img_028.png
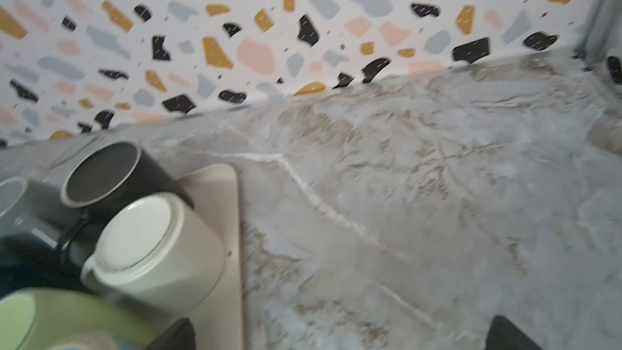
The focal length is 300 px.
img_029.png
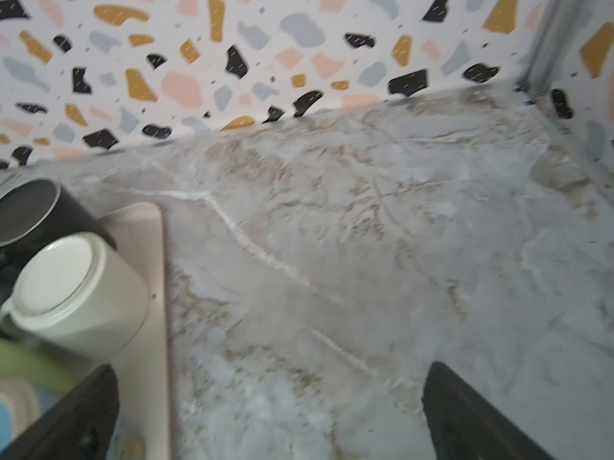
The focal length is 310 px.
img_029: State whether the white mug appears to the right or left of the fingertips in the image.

Left

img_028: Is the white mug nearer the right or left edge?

Left

